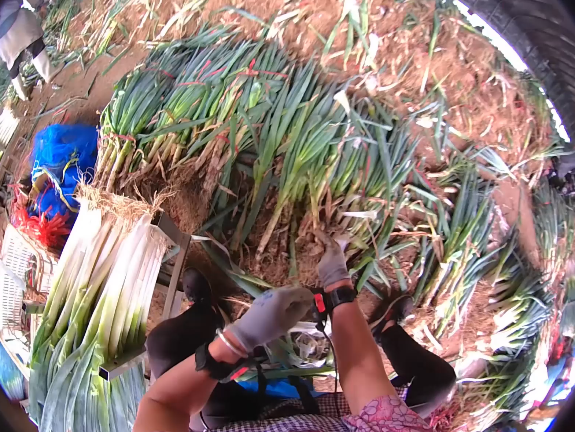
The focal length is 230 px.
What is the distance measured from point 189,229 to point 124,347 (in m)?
0.429

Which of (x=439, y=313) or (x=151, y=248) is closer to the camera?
(x=151, y=248)

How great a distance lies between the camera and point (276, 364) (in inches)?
24.22

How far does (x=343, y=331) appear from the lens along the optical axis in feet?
1.196

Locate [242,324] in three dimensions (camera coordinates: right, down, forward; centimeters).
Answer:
(-5.9, 14.7, 27.6)

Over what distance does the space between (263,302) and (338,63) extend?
1339mm

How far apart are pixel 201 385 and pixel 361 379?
0.231m

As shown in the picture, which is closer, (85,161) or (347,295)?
(347,295)

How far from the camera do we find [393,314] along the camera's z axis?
672 millimetres

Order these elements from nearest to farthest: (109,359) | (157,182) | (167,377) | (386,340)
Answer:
(167,377) → (109,359) → (386,340) → (157,182)

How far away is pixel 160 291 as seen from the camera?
0.665 metres

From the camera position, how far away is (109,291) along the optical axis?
12.63 inches

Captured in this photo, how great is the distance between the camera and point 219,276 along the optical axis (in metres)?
0.700

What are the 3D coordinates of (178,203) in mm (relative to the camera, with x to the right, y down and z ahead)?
(-359, -39, 685)

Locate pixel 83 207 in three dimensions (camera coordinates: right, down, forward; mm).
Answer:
(-506, -17, 385)

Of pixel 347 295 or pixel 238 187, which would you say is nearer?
pixel 347 295

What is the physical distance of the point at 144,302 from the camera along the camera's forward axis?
43.6 centimetres

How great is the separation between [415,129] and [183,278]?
1.301 meters

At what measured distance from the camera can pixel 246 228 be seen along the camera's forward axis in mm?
736

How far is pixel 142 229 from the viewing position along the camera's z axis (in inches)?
15.01

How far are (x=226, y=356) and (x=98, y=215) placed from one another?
0.438 metres

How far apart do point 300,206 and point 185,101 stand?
60.5 cm

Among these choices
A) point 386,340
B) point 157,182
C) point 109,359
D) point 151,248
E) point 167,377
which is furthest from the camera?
point 157,182
